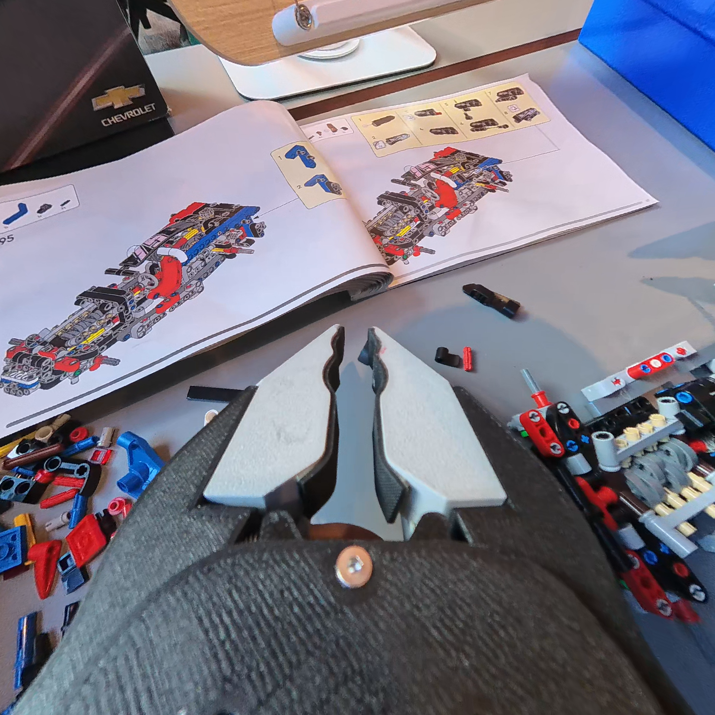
[request] Is the spot at (708, 574) located more distant from the camera compared to the spot at (187, 465)?
[reply] yes
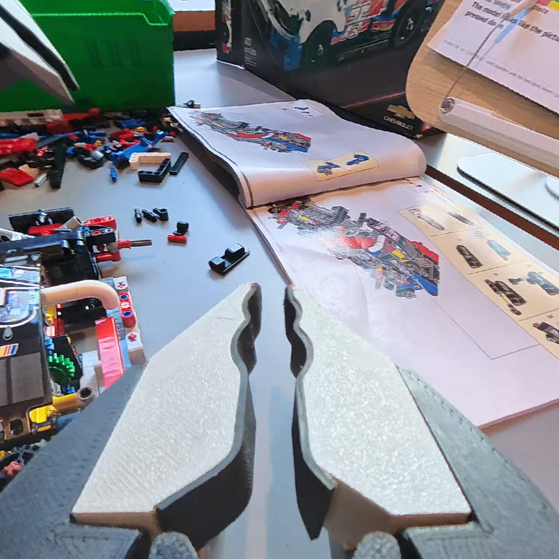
[request] Is the spot at (159, 47) located more distant from the camera compared to the spot at (196, 175)?
[reply] yes
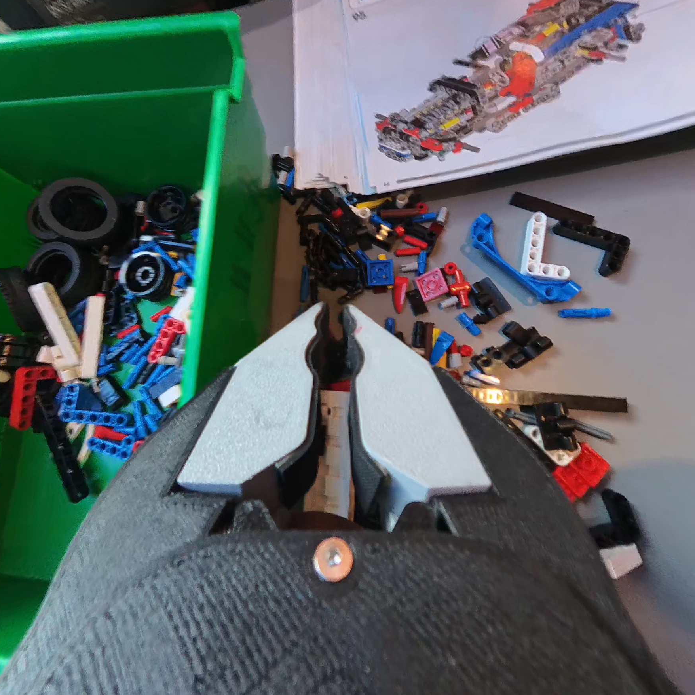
[request] Is the spot at (694, 259) located more distant from the camera compared to the spot at (266, 8)?
[reply] no
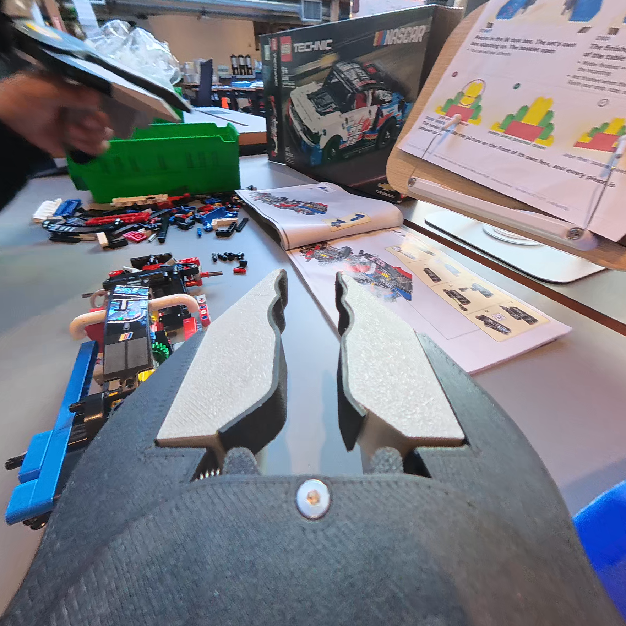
[request] Is the spot at (521, 122) located more distant from the camera compared to the spot at (254, 360)?
[reply] yes
